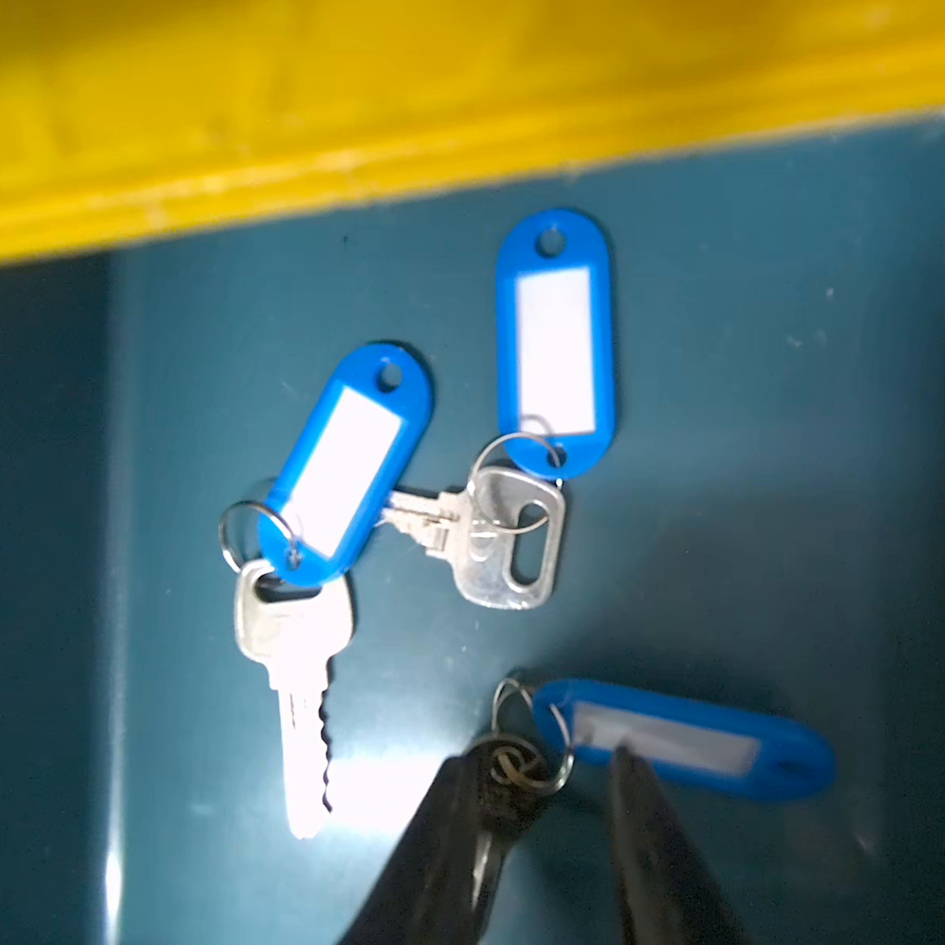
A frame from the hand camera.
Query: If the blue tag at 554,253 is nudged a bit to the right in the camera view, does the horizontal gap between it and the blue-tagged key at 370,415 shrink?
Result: No
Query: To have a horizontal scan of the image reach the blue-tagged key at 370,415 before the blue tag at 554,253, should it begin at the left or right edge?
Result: Left
